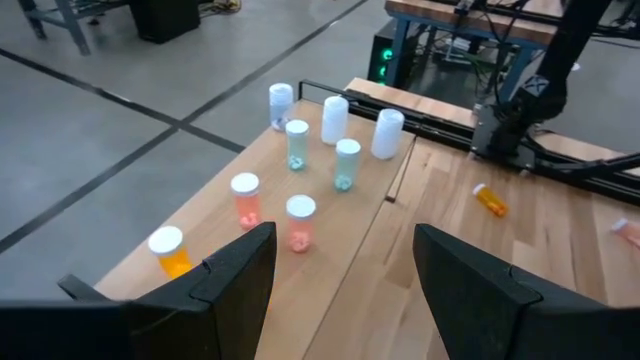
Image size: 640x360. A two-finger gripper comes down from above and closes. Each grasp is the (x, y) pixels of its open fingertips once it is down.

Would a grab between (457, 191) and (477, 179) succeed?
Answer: No

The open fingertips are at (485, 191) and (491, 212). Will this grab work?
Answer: No

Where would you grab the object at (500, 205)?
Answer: [[470, 188], [507, 218]]

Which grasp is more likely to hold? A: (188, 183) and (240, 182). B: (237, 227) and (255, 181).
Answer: B

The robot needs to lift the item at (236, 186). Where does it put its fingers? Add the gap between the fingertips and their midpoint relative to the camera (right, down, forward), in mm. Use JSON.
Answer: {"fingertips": [[224, 207], [271, 199]], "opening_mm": 48, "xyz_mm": [-76, 21, 334]}

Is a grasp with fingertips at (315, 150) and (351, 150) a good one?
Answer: No

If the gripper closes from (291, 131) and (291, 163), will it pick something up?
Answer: Yes

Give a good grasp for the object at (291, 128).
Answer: [[278, 146], [315, 146]]

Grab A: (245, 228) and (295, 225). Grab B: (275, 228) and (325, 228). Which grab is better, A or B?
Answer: B

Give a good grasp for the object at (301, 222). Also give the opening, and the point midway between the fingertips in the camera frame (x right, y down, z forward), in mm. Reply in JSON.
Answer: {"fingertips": [[275, 225], [325, 226]], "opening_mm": 48, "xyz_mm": [-21, 42, 316]}

